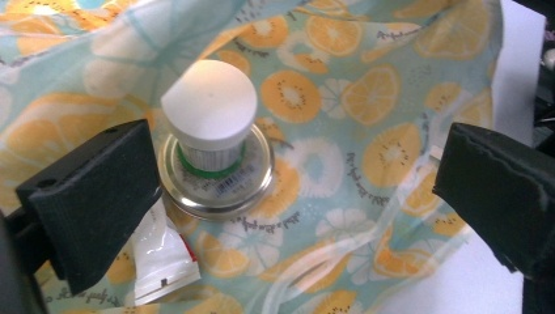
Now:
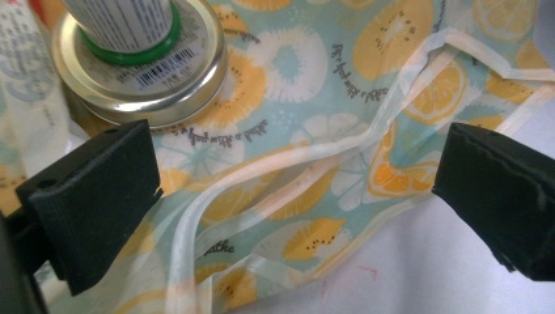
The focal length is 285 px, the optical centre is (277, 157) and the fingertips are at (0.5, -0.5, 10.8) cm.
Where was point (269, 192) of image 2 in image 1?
[306, 273]
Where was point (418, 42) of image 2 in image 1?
[410, 166]
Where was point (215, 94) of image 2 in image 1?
[265, 194]
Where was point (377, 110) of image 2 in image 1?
[381, 213]
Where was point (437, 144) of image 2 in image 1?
[423, 233]
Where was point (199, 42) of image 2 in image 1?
[258, 159]
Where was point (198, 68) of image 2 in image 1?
[257, 179]
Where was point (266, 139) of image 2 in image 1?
[299, 227]
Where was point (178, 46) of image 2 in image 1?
[243, 162]
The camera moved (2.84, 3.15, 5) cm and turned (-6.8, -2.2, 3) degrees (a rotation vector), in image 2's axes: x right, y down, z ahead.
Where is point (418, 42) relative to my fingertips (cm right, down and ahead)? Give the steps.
Match in image 1: (410, 166)
Lens distortion: small
Corrected for the turn = (410, 166) rotated by (6.8, 2.2, -3) degrees = (424, 125)
Parallax in y = 125 - 42 = 83 px
Pixels from centre = 125 - 157 = -32 px
Depth = (focal length * move down - pixels from centre * move ahead) / parallax = (285 * 3.15 - (-32) * 5) / 83 = (897.75 - (-160)) / 83 = 1057.75 / 83 = 12.7 cm
Right of the camera = (x - centre x) * depth / focal length = (418 - 277) * 12.7 / 285 = 6.3 cm
Down from the camera = (y - centre y) * depth / focal length = (42 - 157) * 12.7 / 285 = -5.1 cm
From the fingertips = (right, down, depth) - fingertips = (6.3, -5.1, 12.7) - (0.5, -0.5, 10.8) = (5.8, -4.6, 1.9) cm
Between the fingers? no
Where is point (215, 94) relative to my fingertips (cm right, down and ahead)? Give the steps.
Match in image 1: (265, 194)
Lens distortion: small
Corrected for the turn = (265, 194) rotated by (6.8, 2.2, -3) degrees = (277, 160)
Parallax in y = 160 - 94 = 66 px
Pixels from centre = 160 - 157 = 3 px
Depth = (focal length * move down - pixels from centre * move ahead) / parallax = (285 * 3.15 - 3 * 5) / 66 = (897.75 - 15) / 66 = 882.75 / 66 = 13.4 cm
Right of the camera = (x - centre x) * depth / focal length = (215 - 277) * 13.4 / 285 = -2.9 cm
Down from the camera = (y - centre y) * depth / focal length = (94 - 157) * 13.4 / 285 = -3.0 cm
From the fingertips = (right, down, depth) - fingertips = (-2.9, -3.0, 13.4) - (0.5, -0.5, 10.8) = (-3.4, -2.5, 2.6) cm
Between the fingers? no
